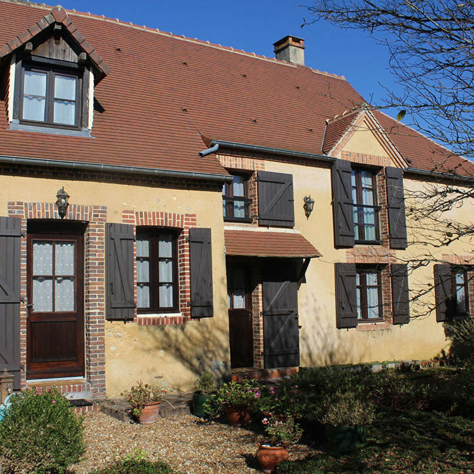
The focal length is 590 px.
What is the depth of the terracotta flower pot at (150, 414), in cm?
794.9
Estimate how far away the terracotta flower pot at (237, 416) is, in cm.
794.5
